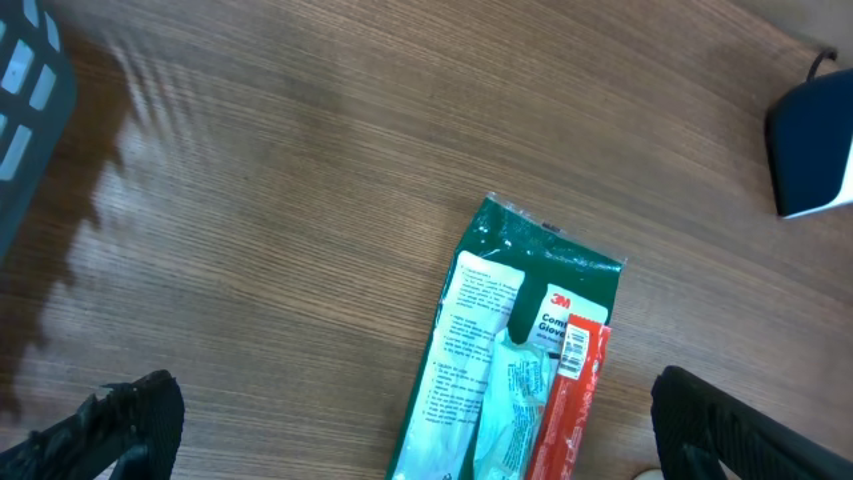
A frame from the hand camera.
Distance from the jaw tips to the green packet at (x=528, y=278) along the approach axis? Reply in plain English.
The forward offset of the green packet at (x=528, y=278) from the gripper's fingertips along the tool axis is 19.9 cm.

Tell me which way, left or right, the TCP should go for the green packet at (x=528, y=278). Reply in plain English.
Horizontally, the green packet at (x=528, y=278) is offset from the gripper to the right.

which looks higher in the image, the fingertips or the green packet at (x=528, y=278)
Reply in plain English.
In the image, the green packet at (x=528, y=278) appears higher than the fingertips.

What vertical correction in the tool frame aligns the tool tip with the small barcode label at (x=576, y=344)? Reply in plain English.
The gripper's vertical error to the small barcode label at (x=576, y=344), expressed in its own frame, is 11.1 cm down.

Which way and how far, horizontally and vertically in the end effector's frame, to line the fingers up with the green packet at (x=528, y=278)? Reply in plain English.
The in-plane displacement from the gripper axis to the green packet at (x=528, y=278) amounts to 7.3 cm right and 8.9 cm down.

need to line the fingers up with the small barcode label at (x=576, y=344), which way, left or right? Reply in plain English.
With respect to the fingers, the small barcode label at (x=576, y=344) is located on the right.

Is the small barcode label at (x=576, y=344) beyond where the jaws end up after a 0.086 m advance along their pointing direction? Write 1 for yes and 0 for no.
1

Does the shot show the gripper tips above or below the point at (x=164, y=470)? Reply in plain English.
The gripper tips appear above the point at (x=164, y=470) in the shot.

